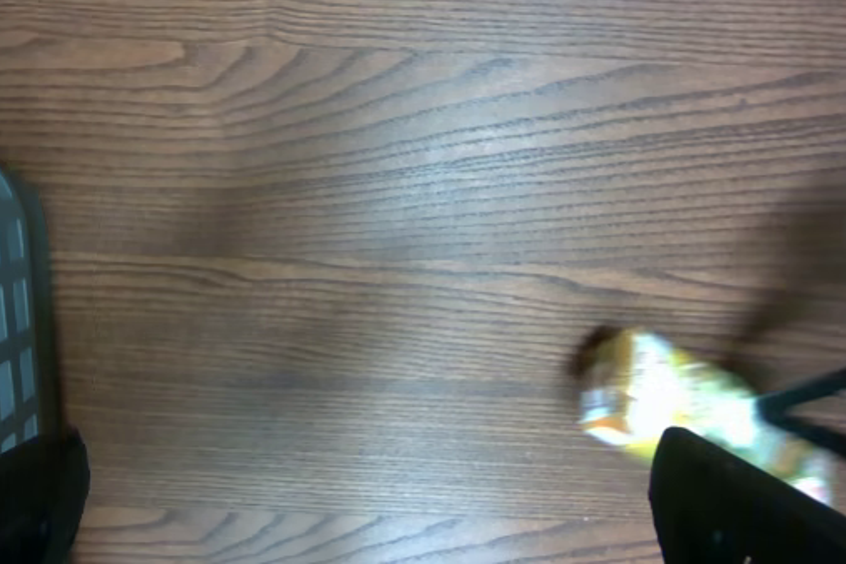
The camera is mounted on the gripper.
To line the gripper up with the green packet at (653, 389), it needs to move 17 cm right.
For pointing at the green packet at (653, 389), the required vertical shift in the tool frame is down.
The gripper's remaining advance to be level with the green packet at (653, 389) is 17 cm.
